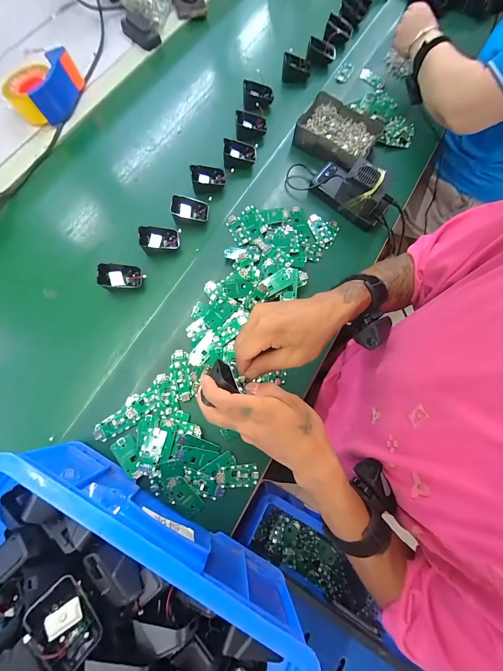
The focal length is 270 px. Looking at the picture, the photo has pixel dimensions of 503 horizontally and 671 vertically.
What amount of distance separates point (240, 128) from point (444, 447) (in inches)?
25.66

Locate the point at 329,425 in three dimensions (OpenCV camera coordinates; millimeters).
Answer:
(136, 157, 461)

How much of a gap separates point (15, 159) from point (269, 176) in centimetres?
55.0

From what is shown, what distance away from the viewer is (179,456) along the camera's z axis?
0.403 meters

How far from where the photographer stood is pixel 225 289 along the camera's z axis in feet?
1.542

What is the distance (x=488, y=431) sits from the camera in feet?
0.653

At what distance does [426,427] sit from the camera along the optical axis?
9.90 inches

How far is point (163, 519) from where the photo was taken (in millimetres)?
365

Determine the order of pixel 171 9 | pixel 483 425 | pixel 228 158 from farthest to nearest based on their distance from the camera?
pixel 171 9 > pixel 228 158 > pixel 483 425

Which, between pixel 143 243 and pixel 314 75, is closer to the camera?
pixel 143 243

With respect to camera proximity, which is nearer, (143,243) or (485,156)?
(143,243)

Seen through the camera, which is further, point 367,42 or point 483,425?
point 367,42

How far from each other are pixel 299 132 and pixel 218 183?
0.199 meters

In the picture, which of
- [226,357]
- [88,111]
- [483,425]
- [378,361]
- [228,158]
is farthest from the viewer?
[88,111]

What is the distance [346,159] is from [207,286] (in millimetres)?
400

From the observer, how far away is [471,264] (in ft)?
0.914

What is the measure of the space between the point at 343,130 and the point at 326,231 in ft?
0.811

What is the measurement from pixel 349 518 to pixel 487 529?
0.125m

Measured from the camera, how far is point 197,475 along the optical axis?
404 mm

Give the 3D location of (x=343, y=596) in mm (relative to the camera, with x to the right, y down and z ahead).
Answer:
(210, 595, 605)

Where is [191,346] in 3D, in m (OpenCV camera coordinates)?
(-0.103, 0.019, 0.455)

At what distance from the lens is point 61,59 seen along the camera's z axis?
0.547 metres

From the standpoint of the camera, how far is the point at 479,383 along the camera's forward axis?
0.719ft
